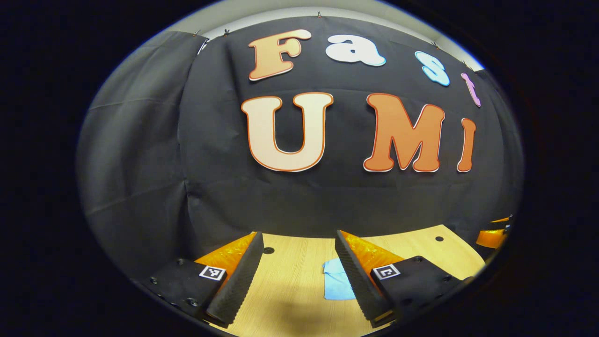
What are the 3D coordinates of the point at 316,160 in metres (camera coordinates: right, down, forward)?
(0.062, -0.045, 0.537)

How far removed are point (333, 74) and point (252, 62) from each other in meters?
0.377

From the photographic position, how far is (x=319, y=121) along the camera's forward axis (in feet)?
1.628

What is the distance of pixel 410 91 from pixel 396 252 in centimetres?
75.3

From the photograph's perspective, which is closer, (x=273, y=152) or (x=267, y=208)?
(x=273, y=152)

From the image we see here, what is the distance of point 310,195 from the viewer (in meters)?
0.590

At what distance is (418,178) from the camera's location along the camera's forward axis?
486 millimetres

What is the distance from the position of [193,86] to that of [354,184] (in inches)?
35.33

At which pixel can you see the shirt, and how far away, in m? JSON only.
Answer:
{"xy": [338, 279], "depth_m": 0.370}

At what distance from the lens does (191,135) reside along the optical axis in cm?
52.0

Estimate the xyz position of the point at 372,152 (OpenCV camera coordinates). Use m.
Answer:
(0.263, -0.079, 0.488)

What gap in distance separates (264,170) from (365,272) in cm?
56.5

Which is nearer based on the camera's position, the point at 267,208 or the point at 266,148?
the point at 266,148

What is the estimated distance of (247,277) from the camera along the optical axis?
0.080m

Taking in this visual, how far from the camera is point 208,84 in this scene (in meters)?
0.505

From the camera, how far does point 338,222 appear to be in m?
0.615

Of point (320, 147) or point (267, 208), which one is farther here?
point (267, 208)

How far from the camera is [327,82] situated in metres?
0.455
